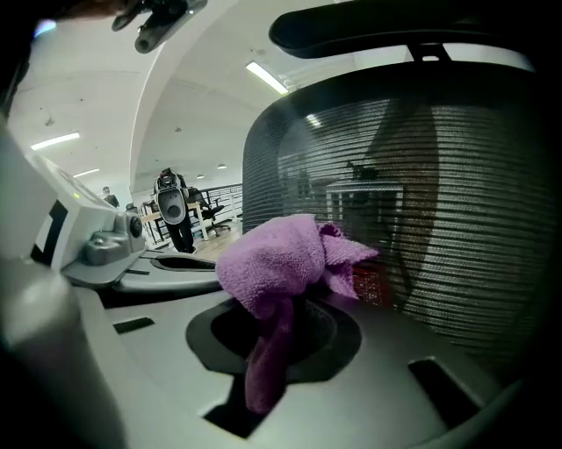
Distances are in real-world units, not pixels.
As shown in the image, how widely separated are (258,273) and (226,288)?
21 mm

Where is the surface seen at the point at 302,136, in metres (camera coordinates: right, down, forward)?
(0.024, -0.086, 0.119)

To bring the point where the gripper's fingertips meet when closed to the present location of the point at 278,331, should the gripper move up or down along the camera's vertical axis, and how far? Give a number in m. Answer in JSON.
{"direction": "down", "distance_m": 0.026}

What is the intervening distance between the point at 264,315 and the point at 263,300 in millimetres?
12

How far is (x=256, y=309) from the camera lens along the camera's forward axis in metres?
0.069

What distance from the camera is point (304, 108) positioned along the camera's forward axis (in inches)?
4.50

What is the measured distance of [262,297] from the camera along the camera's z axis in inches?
2.77

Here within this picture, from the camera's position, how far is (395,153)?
0.075 meters

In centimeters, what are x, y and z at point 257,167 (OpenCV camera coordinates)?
(-2.6, -6.6, 15.2)

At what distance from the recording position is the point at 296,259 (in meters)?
0.080

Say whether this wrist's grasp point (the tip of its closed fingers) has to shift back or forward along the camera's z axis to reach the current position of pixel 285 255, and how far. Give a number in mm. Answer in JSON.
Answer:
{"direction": "back", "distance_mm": 28}

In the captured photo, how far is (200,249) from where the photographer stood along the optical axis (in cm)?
211.6

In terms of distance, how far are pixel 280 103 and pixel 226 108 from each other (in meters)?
4.376

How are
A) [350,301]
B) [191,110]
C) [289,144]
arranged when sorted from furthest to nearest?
[191,110] > [289,144] > [350,301]

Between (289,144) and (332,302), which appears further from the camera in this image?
(289,144)

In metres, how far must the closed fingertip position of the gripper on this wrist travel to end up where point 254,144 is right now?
0.164

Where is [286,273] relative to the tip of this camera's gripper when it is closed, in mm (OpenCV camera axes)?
(12, -21, -29)

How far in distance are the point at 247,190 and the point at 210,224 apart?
3362mm

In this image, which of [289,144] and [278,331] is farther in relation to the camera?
[289,144]

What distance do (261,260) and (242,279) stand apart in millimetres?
15

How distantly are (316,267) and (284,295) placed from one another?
0.090 ft

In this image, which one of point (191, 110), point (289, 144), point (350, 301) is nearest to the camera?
point (350, 301)

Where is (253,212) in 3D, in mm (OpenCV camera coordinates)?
(-31, -10, 156)

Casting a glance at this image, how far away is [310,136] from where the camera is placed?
11.5cm

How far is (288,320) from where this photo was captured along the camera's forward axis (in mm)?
80

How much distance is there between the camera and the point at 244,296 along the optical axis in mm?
66
